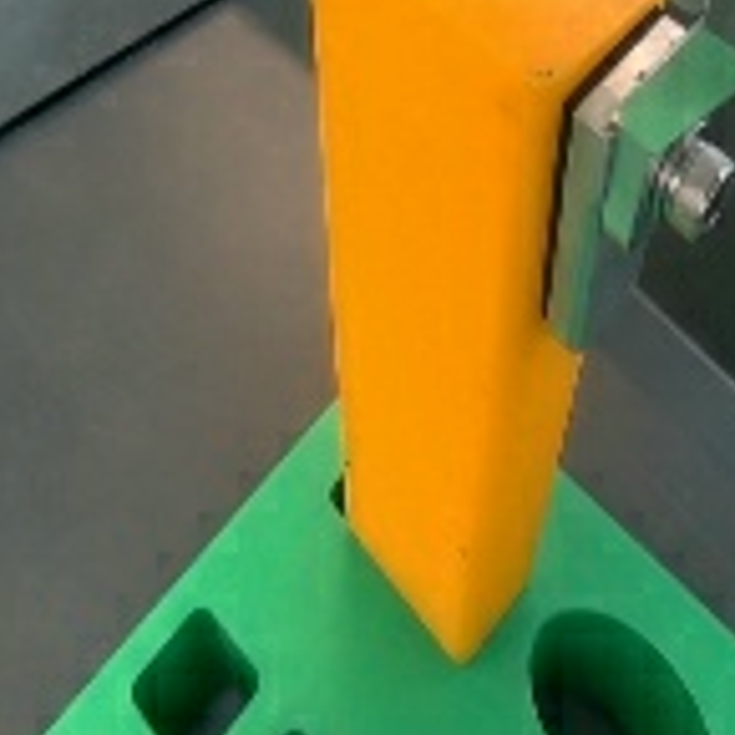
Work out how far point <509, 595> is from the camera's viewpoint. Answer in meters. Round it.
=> 0.22 m
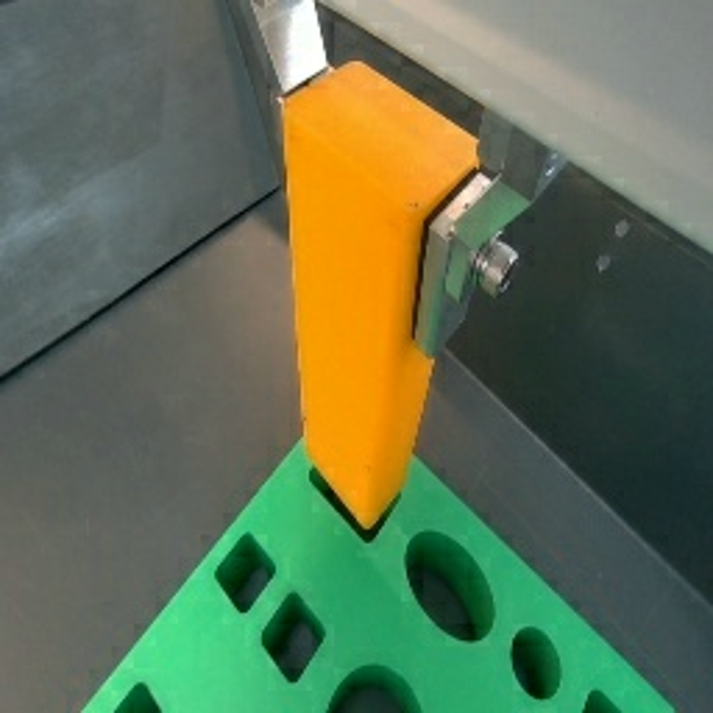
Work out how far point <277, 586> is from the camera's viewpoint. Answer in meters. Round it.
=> 0.25 m
